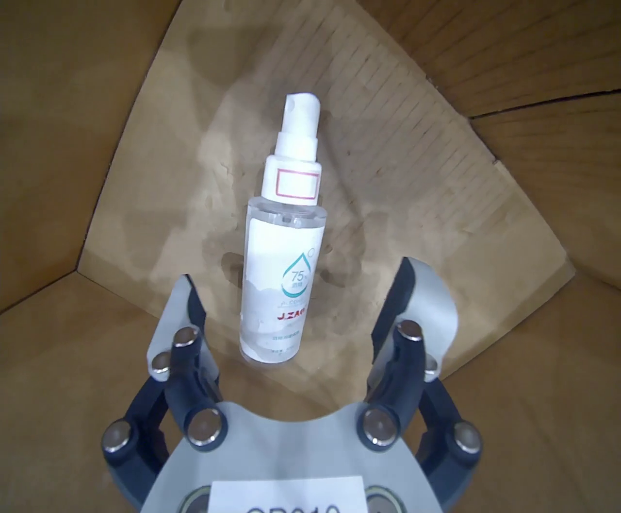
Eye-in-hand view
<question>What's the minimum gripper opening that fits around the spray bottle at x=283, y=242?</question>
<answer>36 millimetres.</answer>
